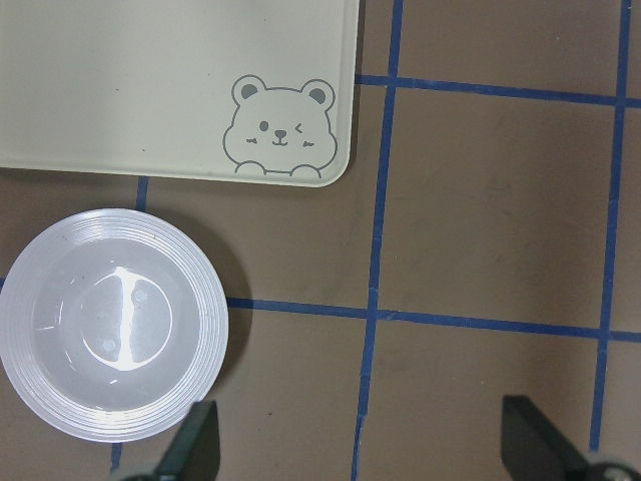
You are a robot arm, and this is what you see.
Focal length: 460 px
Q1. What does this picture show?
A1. A brown surface marked with a grid of blue lines holds a round white plate and part of a pale tray with a cartoon bear on it, with dark gripper fingers at the bottom edge.

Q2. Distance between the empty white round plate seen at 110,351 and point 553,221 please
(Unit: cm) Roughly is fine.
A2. 47 centimeters

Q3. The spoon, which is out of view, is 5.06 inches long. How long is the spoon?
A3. 5.06 inches

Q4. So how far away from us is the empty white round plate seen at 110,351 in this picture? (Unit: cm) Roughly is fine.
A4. 47 centimeters

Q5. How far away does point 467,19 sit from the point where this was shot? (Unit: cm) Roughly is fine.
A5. 48 centimeters

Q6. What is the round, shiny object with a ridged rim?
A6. An empty white plate

